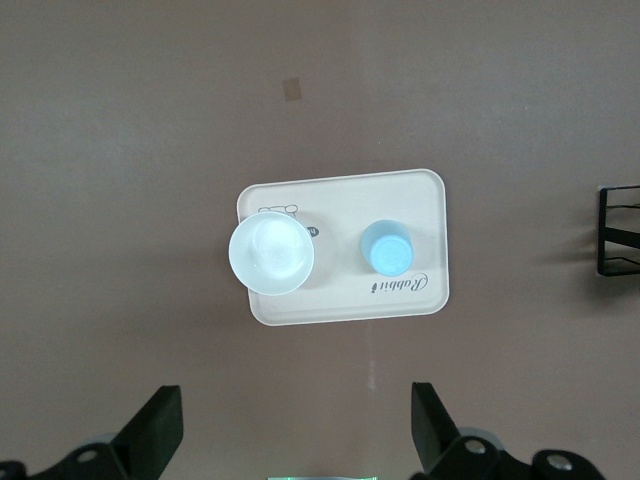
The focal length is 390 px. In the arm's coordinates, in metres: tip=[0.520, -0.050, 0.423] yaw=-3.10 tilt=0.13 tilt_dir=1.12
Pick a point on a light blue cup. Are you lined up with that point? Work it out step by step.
Light blue cup: pixel (385, 242)
Where the gripper would land: (334, 227)
Gap right in the picture ≈ 0.069 m
Gap up in the picture ≈ -0.005 m
Picture right, in the arm's axes = (cos(yaw), sin(yaw)) = (cos(-3.10), sin(-3.10)) = (-0.999, -0.042)
Picture up, in the arm's axes = (-sin(yaw), cos(yaw)) = (0.042, -0.999)
Move = gap right * picture right + gap up * picture up = 0.069 * (-0.999, -0.042) + (-0.005) * (0.042, -0.999) = (-0.069, 0.002) m
Goal = tip + move = (0.520, -0.050) + (-0.069, 0.002) = (0.451, -0.048) m
Length of the move = sqrt((-0.069)^2 + 0.002^2) = 0.069 m
Lined up (within 0.02 m)? 0.069 >= 0.02, so no
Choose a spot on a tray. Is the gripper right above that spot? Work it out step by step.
Tray: pixel (336, 207)
Where the gripper would land: (334, 227)
Gap right in the picture ≈ 0.004 m
Gap up in the picture ≈ 0.031 m
Picture right, in the arm's axes = (cos(yaw), sin(yaw)) = (cos(-3.10), sin(-3.10)) = (-0.999, -0.042)
Picture up, in the arm's axes = (-sin(yaw), cos(yaw)) = (0.042, -0.999)
Move = gap right * picture right + gap up * picture up = 0.004 * (-0.999, -0.042) + 0.031 * (0.042, -0.999) = (-0.003, -0.031) m
Goal = tip + move = (0.520, -0.050) + (-0.003, -0.031) = (0.517, -0.081) m
Length of the move = sqrt((-0.003)^2 + (-0.031)^2) = 0.031 m
Lined up (within 0.02 m)? 0.031 >= 0.02, so no
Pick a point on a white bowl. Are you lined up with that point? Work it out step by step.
White bowl: pixel (270, 245)
Where the gripper would land: (334, 227)
Gap right in the picture ≈ -0.093 m
Gap up in the picture ≈ -0.022 m
Picture right, in the arm's axes = (cos(yaw), sin(yaw)) = (cos(-3.10), sin(-3.10)) = (-0.999, -0.042)
Picture up, in the arm's axes = (-sin(yaw), cos(yaw)) = (0.042, -0.999)
Move = gap right * picture right + gap up * picture up = -0.093 * (-0.999, -0.042) + (-0.022) * (0.042, -0.999) = (0.092, 0.026) m
Goal = tip + move = (0.520, -0.050) + (0.092, 0.026) = (0.612, -0.024) m
Length of the move = sqrt(0.092^2 + 0.026^2) = 0.096 m
Lined up (within 0.02 m)? 0.096 >= 0.02, so no
